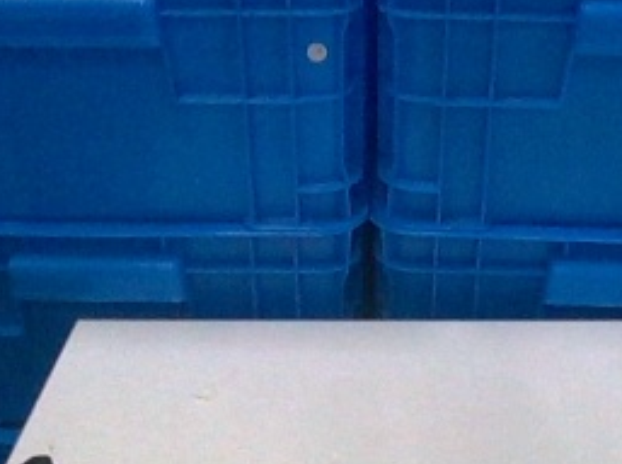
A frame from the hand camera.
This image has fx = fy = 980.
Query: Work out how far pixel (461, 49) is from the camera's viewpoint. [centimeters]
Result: 52.0 centimeters
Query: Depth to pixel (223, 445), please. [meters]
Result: 0.487 meters
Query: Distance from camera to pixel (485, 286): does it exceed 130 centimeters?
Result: No
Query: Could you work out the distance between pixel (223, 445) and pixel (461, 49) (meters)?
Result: 0.240 meters
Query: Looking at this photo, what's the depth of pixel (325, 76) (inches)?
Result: 20.8 inches
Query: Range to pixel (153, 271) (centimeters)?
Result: 58.0 centimeters
